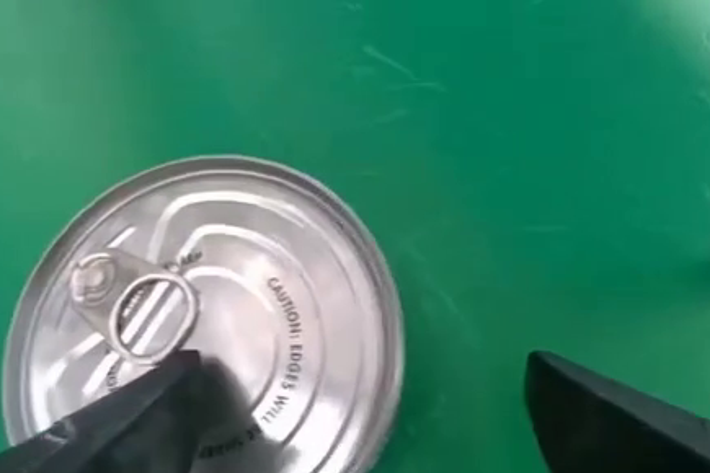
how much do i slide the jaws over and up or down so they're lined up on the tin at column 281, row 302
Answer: You'd go 2.0 cm to the left and 1.5 cm up.
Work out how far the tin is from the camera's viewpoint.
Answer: I'd say 10.9 cm.
